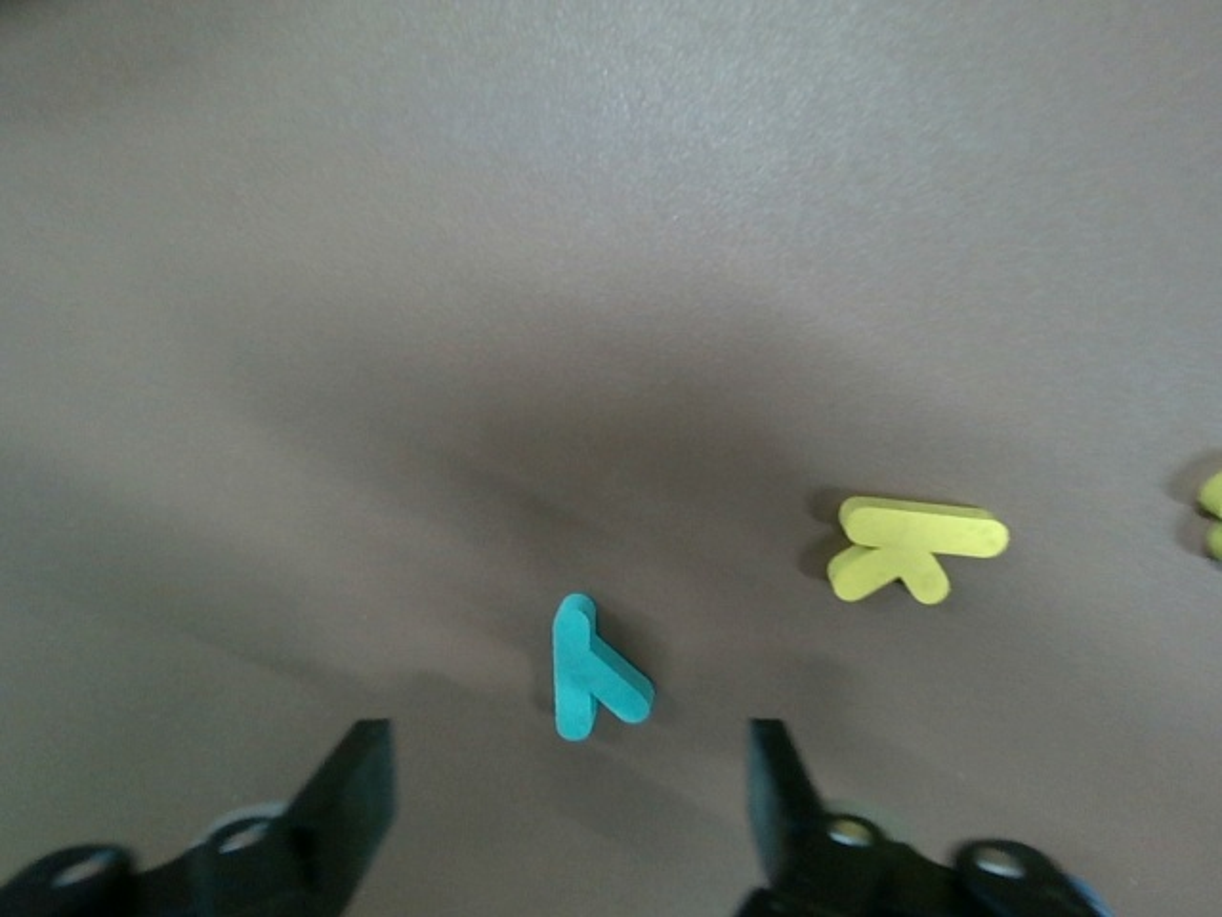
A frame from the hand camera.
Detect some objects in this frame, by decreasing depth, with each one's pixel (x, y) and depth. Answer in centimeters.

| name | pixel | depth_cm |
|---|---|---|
| blue foam letter | [589, 673] | 16.6 |
| yellow foam letter | [892, 541] | 15.4 |

